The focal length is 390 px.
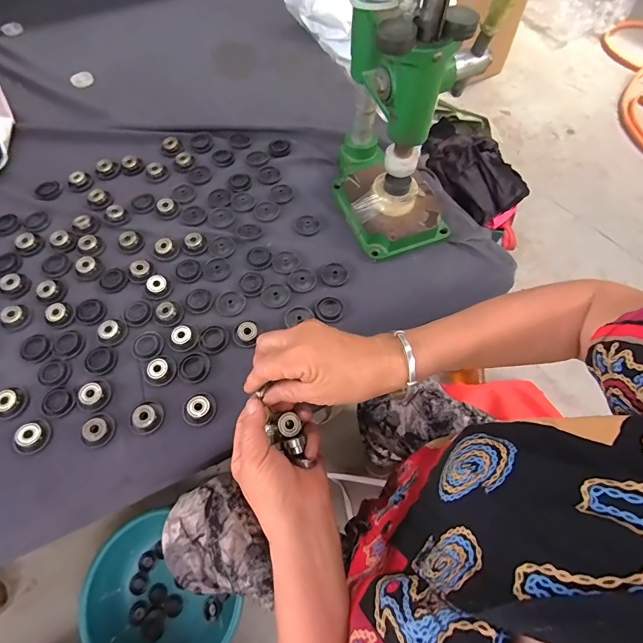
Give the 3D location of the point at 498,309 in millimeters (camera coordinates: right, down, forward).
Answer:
(160, -11, 351)

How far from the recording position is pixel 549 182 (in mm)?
1223

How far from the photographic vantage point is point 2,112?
1.964 ft

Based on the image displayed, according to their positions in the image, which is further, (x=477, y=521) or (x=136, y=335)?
(x=136, y=335)

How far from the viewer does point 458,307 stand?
502 mm

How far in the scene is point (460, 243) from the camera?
51.1cm

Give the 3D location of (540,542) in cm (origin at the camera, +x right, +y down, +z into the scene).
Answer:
(11.7, 11.8, 21.1)

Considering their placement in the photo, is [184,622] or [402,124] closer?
[402,124]

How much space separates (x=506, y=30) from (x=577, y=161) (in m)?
0.534

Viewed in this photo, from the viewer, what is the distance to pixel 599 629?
6.39 inches

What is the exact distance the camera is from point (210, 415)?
0.421m

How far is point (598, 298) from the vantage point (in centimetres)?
33.5

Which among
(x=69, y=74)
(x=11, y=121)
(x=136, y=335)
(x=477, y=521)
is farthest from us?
(x=69, y=74)

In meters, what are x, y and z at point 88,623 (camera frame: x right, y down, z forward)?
(-0.380, 0.492, 0.667)

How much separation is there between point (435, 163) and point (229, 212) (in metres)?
0.662

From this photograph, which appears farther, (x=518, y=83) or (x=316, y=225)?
(x=518, y=83)

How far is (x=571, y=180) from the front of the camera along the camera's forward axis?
1238mm

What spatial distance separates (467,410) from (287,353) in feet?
1.014

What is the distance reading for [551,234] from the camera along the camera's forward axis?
1.158m

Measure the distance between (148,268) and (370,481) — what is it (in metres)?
0.607

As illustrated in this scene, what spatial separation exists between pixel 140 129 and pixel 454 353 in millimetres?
581

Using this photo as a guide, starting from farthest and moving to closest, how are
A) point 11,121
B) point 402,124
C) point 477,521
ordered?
1. point 11,121
2. point 402,124
3. point 477,521

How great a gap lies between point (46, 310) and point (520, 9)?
1.658 meters
